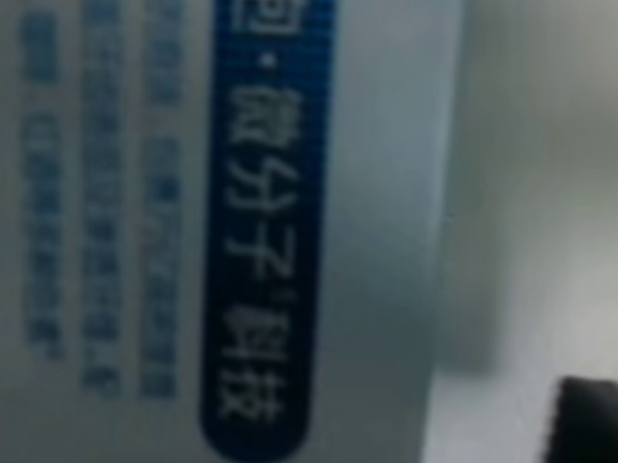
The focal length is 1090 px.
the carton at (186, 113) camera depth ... 0.08 m
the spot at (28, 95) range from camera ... 0.08 m
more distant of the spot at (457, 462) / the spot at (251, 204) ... the spot at (457, 462)
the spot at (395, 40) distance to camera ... 0.07 m
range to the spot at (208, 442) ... 0.08 m
